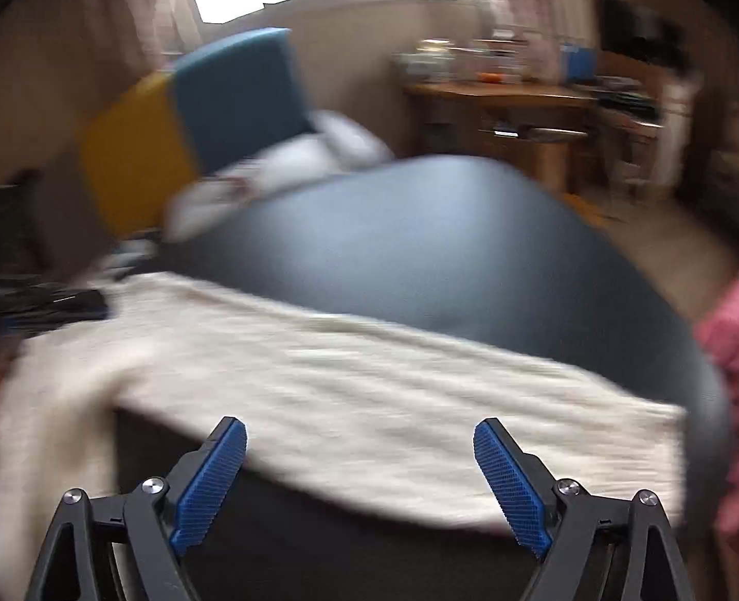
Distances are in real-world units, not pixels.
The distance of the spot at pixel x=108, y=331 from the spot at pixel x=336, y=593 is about 34.5 cm.
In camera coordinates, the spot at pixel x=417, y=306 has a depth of 23.1 cm.
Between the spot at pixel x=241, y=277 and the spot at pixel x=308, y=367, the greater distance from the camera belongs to the spot at pixel x=241, y=277.
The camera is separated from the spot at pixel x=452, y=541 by 11.9 cm.
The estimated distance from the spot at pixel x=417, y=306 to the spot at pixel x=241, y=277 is 17.8 cm.
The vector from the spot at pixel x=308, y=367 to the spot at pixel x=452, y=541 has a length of 13.6 cm.
